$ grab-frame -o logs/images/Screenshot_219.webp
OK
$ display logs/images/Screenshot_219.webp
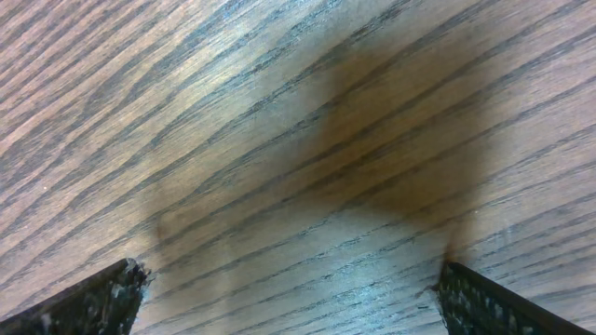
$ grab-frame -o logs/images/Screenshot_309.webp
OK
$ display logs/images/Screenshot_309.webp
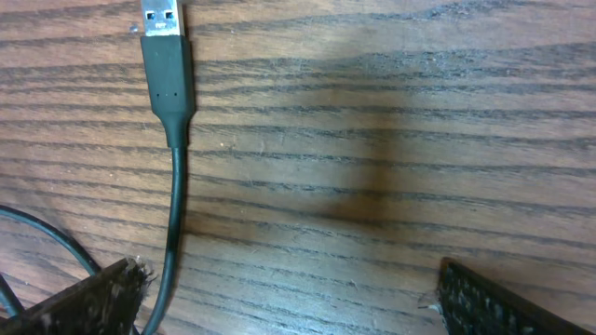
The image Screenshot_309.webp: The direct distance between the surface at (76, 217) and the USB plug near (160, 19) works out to 8.8 cm.
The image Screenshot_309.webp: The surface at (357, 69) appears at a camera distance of 9.4 cm.
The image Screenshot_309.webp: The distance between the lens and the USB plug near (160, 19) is 9.6 cm.
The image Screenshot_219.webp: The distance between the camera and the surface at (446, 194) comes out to 9.0 cm.
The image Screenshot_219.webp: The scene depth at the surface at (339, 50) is 8.3 cm.
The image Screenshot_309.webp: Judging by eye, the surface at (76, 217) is 12.4 cm from the camera.
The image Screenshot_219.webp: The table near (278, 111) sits 9.0 cm from the camera.
